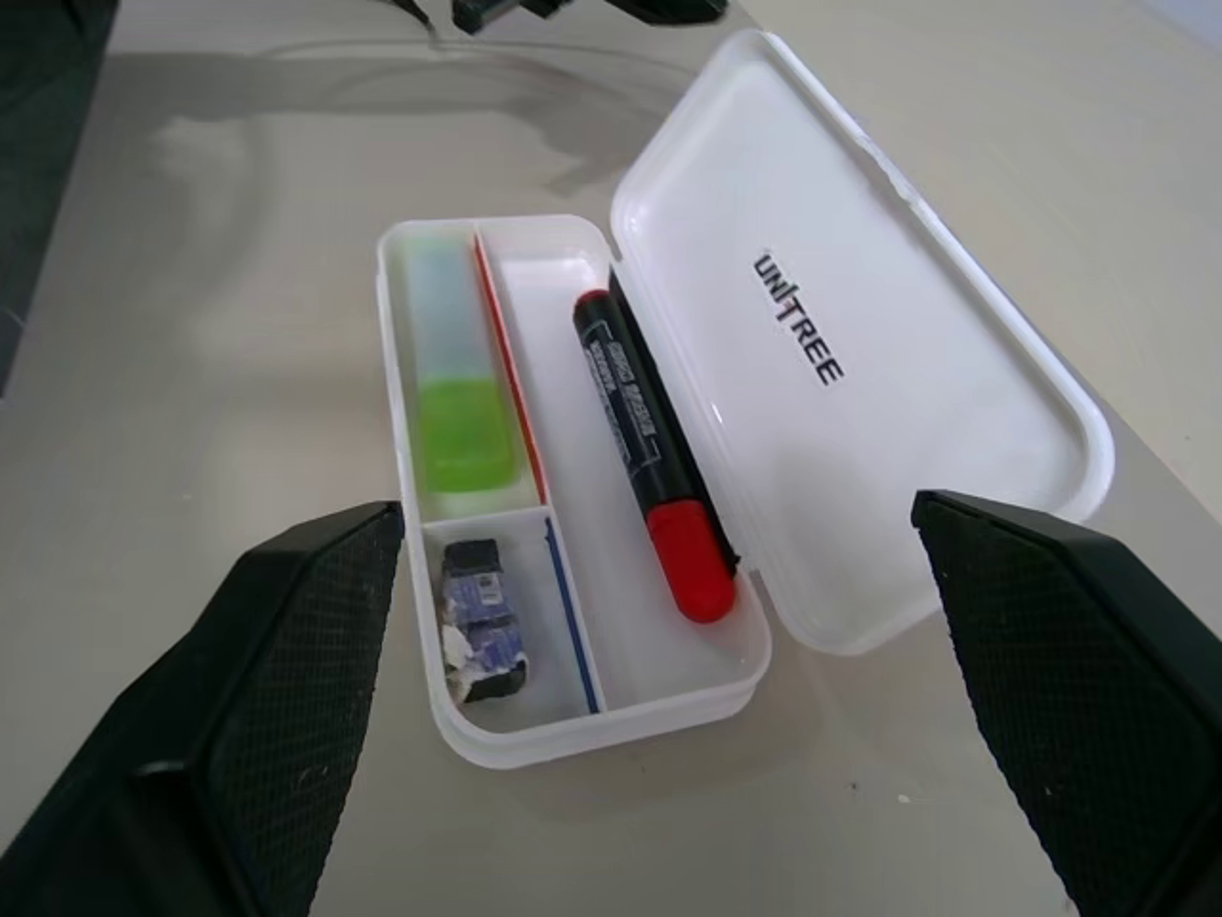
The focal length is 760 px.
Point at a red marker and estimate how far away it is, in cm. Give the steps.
Location: (650, 457)
Endpoints: (625, 463), (684, 438)
Size in the image = √((684 - 625)² + (463 - 438)²) = 64 px
Actual size ≈ 1.9 cm
Distance = focal length · actual size / size in the image = 760 · 1.9 / 64 = 22.6 cm
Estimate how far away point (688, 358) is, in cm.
24.4
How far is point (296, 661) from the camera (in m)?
0.07
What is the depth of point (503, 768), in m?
0.18
